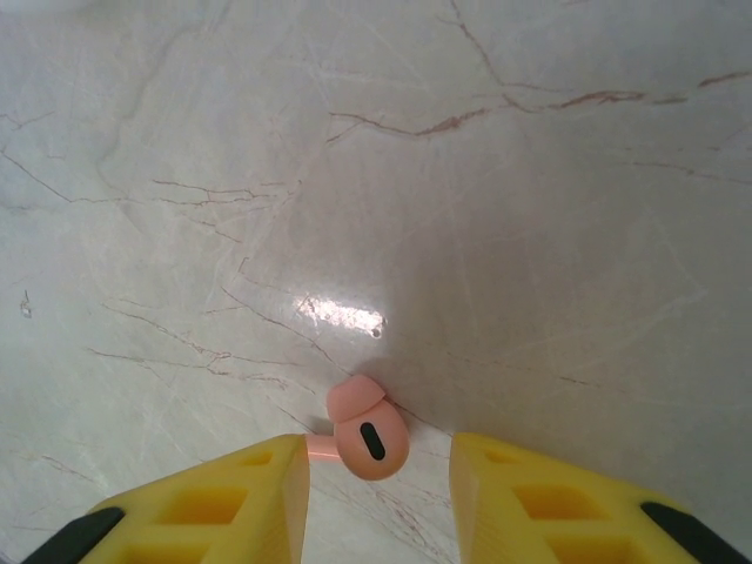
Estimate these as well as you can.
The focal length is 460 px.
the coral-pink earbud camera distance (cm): 10
